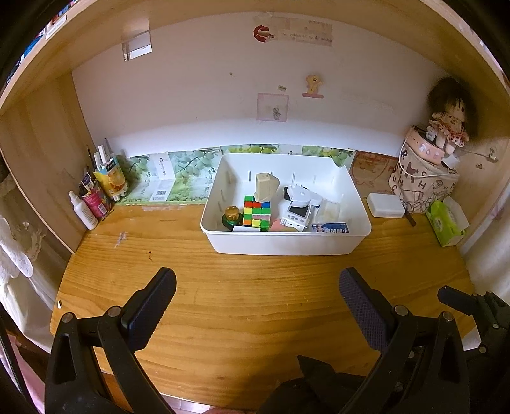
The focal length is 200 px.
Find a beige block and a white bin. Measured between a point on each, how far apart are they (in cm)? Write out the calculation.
Beige block: pixel (266, 188), depth ~ 37.5 cm
White bin: pixel (280, 244), depth ~ 34.1 cm
Difference in the image plane ~ 10.5 cm
Depth difference = 37.5 - 34.1 = 3.4 cm
Straight-line distance = sqrt(difference in the image plane**2 + depth difference**2) = sqrt(10.5**2 + 3.4**2) = 11.0 cm
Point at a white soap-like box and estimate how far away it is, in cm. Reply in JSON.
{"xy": [384, 205], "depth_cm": 43.3}
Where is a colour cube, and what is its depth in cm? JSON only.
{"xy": [257, 212], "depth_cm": 38.8}
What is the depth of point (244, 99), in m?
0.390
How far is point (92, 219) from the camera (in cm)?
42.1
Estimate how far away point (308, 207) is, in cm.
43.6
